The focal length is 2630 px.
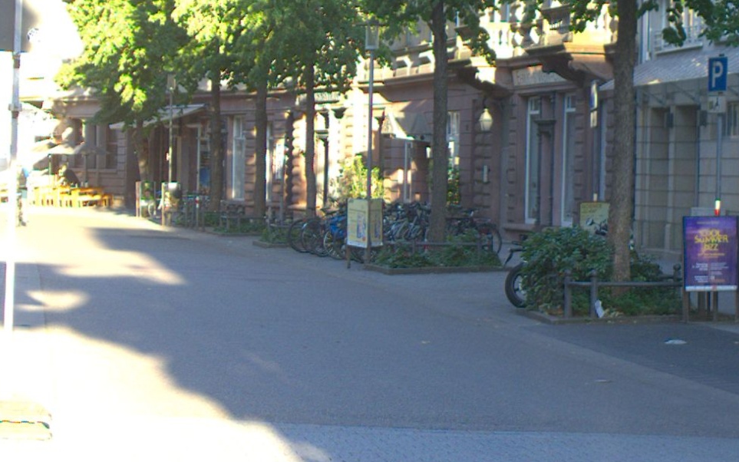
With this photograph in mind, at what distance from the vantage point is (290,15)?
5734 cm

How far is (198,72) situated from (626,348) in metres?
50.6

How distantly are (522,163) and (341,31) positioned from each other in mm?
7918

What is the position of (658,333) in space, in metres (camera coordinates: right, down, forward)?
(3.24, 1.14, 29.72)

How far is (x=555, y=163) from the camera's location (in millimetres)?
61655

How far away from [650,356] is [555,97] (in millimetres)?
35313

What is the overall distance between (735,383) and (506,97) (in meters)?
41.6

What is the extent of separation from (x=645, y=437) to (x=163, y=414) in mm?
3230

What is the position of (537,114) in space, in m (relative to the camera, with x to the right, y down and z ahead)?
(3.93, -2.71, 61.73)

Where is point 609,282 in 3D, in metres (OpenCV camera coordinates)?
(2.93, 0.62, 32.34)

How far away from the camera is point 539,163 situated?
61.7 meters

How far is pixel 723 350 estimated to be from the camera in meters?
27.0

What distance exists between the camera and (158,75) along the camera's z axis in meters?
77.4

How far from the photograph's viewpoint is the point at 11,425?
15.0m

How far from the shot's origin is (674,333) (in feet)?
97.3

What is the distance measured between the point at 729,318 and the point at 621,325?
1.43 metres

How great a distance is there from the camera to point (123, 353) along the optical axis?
22.9 metres

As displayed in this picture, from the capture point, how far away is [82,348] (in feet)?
76.4
